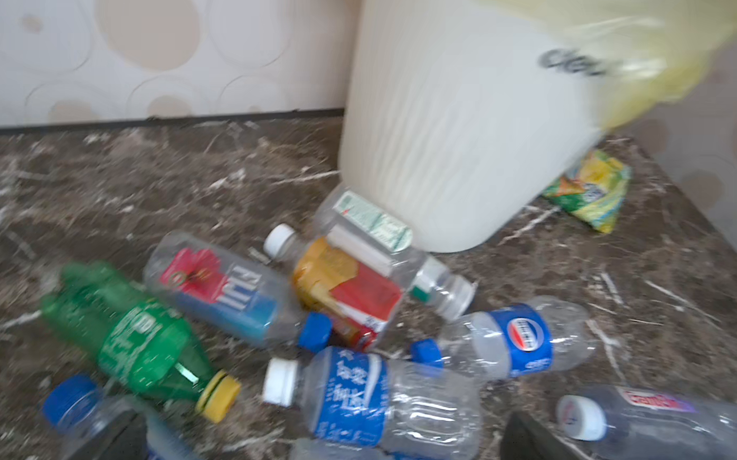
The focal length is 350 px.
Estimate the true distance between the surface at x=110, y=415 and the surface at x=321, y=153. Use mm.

334

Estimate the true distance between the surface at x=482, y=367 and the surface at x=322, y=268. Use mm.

157

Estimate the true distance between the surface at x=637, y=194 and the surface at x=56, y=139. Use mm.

764

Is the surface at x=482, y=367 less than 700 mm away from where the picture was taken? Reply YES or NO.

YES

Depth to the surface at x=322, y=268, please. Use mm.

304

